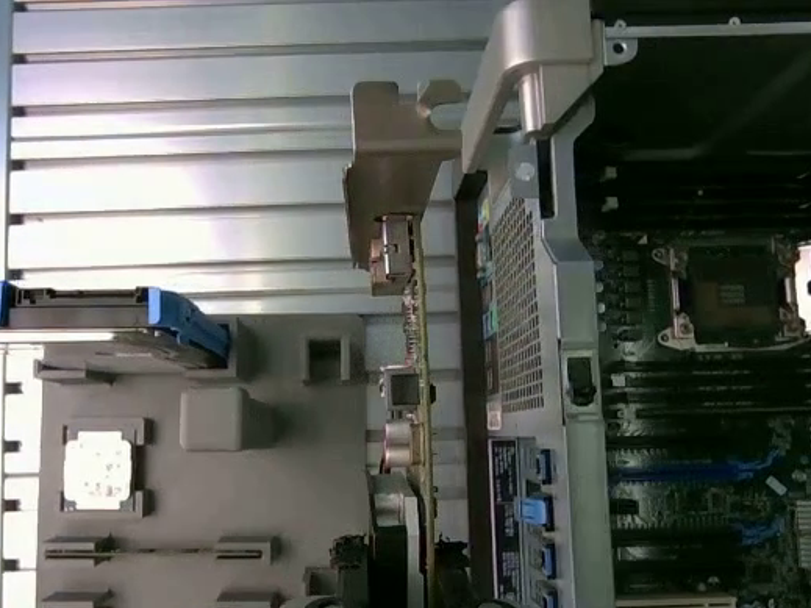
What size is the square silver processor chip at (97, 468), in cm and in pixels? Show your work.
Real size ~ 5.0 cm
Endpoints: (97, 432), (97, 510)
Size in pixels = 510 - 432 = 78 px
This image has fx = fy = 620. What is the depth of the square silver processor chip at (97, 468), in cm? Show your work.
Depth = focal length * real size / size in pixels = 620 * 5.0 / 78 = 39.7 cm
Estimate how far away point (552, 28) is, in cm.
26.3
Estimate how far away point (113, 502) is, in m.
0.39
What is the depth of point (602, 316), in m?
0.40
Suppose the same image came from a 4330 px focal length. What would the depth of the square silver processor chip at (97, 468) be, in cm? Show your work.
Depth = focal length * real size / size in pixels = 4330 * 5.0 / 78 = 277.6 cm
